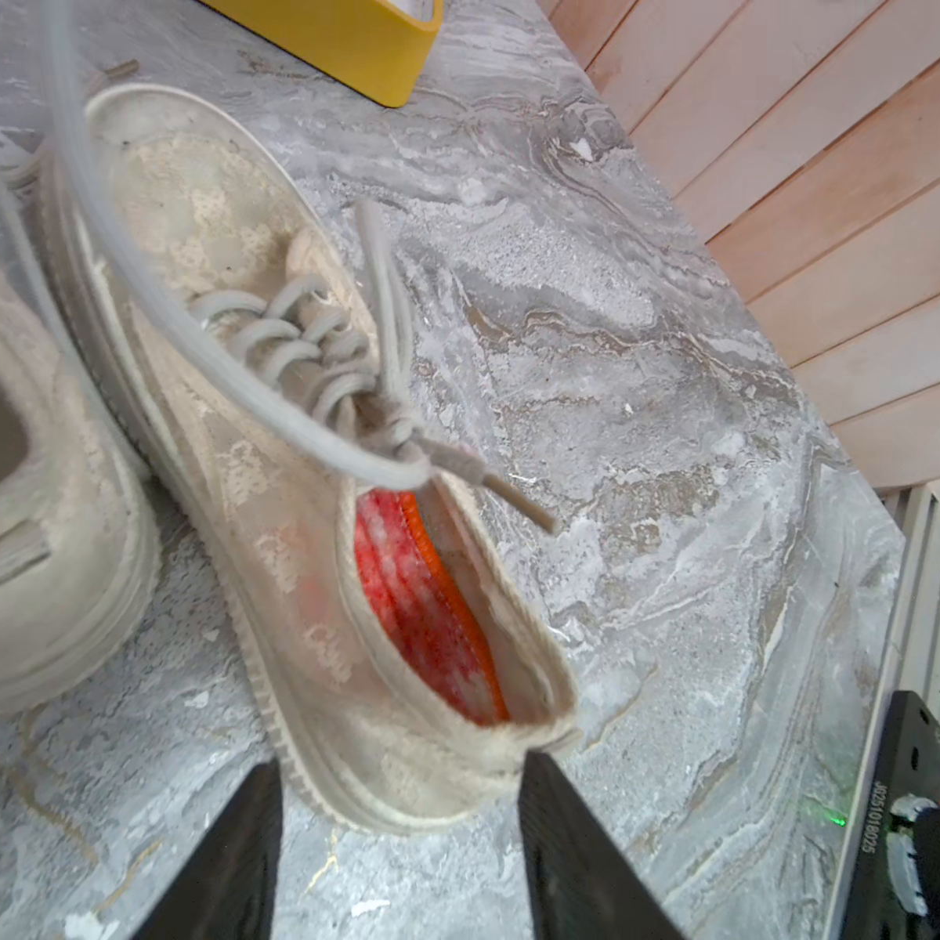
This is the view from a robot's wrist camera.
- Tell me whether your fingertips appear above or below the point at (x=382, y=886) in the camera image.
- above
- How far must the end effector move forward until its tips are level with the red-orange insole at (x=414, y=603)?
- 2 inches
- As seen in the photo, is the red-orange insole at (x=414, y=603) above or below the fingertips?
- above
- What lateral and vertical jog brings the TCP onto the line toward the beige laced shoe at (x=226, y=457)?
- left 2 inches; up 1 inch
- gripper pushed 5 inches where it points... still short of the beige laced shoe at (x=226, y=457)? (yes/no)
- no
